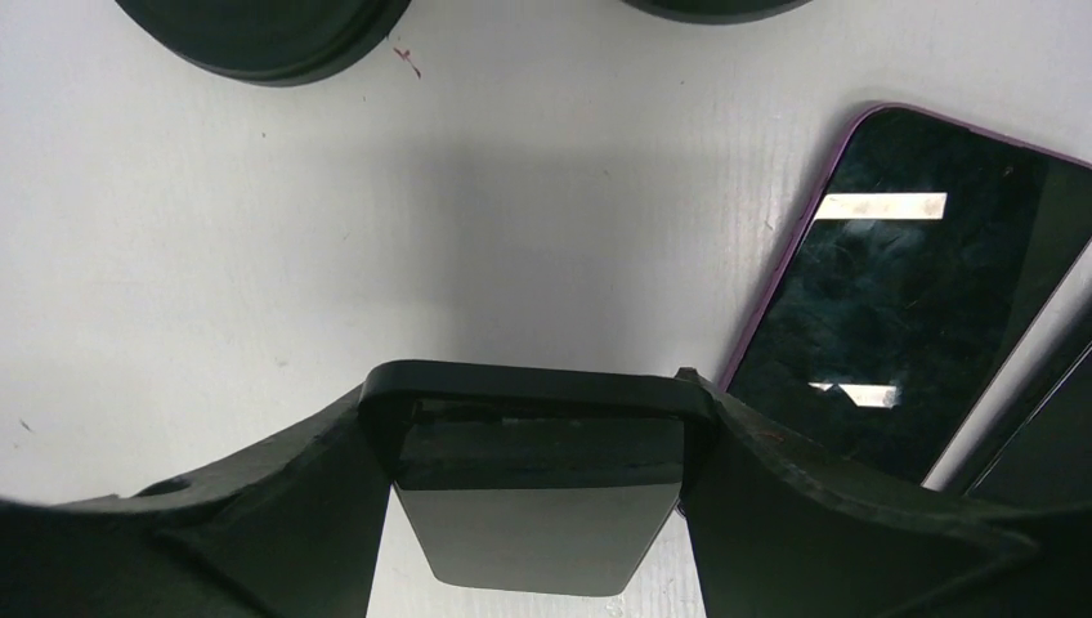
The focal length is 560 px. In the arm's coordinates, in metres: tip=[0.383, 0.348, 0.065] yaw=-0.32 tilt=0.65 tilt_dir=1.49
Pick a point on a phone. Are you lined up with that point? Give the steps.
Phone: pixel (938, 241)
Where the gripper would land if lowered straight down: (542, 380)
Gap right in the picture: about 0.109 m
Gap up in the picture: about 0.035 m
Picture right, in the arm's axes = (cos(yaw), sin(yaw)) = (cos(-0.32), sin(-0.32)) = (0.949, -0.315)
Picture up, in the arm's axes = (-sin(yaw), cos(yaw)) = (0.315, 0.949)
Move = gap right * picture right + gap up * picture up = 0.109 * (0.949, -0.315) + 0.035 * (0.315, 0.949) = (0.114, -0.001) m
New position = tip + move = (0.383, 0.348) + (0.114, -0.001) = (0.497, 0.347) m
Length of the move = sqrt(0.114^2 + (-0.001)^2) = 0.114 m
Lined up (within 0.02 m)? 0.114 >= 0.02, so no
